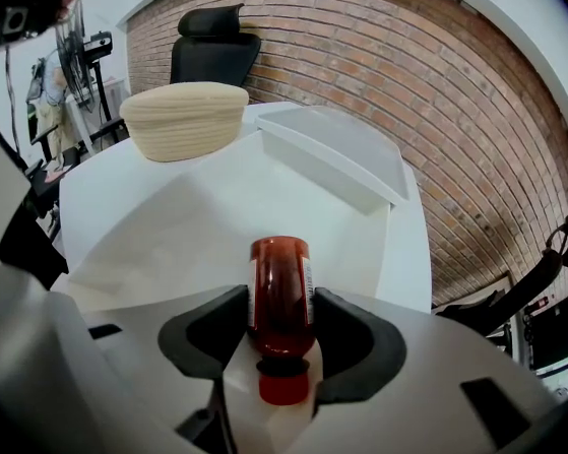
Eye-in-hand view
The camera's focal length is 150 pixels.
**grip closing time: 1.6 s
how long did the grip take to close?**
1.6 seconds

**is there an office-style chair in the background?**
yes, there's a black chair with a headrest behind the table.

**distance camera the small brown bottle at (280, 288)
(Unit: cm) Answer in JSON.**
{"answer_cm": 9.2}

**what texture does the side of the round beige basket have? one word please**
ridged

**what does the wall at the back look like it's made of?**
it looks like it's made of brick.

**Can you tell how far point (353, 178) is from the camera? (Unit: cm) Answer in JSON.**
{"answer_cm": 15.3}

